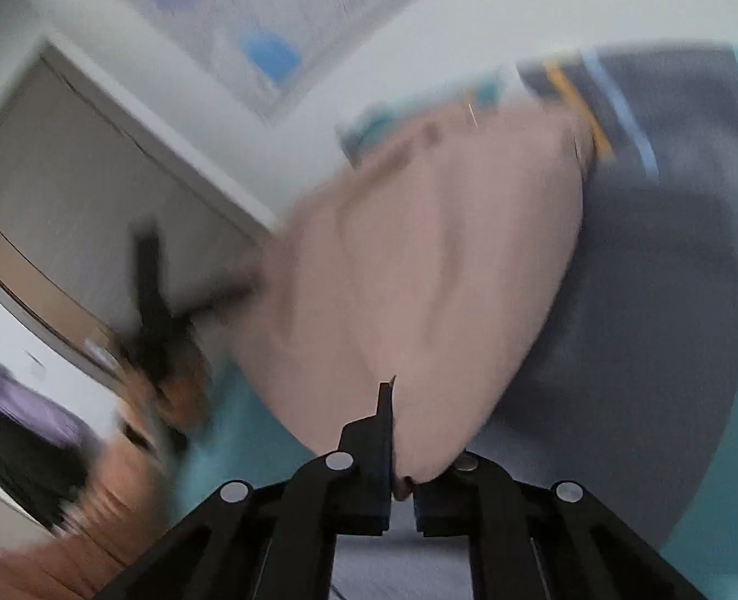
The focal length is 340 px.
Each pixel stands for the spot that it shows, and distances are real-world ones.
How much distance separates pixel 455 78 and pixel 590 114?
0.121m

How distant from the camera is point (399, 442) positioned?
0.081m

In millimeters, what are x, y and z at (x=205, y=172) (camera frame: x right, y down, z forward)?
(-608, -469, 1080)

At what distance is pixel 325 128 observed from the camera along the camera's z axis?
0.446 m

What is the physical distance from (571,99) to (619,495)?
233mm

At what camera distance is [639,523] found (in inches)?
2.89

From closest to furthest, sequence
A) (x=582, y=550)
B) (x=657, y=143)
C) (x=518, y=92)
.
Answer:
(x=582, y=550) < (x=657, y=143) < (x=518, y=92)

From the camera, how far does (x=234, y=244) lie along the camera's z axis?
4.055 ft

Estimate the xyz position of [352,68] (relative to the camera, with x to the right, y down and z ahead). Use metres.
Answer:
(-0.024, -0.248, 0.302)

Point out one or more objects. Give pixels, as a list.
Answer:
- grey blanket (642,342)
- pink garment (423,264)

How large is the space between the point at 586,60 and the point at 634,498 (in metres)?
0.241

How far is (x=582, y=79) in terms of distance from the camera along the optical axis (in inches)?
5.98

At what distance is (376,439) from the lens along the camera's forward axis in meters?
0.081

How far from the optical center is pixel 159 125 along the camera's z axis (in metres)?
0.959

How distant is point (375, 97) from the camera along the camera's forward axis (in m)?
0.323

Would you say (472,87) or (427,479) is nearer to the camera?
(427,479)

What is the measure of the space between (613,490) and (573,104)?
229 millimetres

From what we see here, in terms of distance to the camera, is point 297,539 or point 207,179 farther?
point 207,179
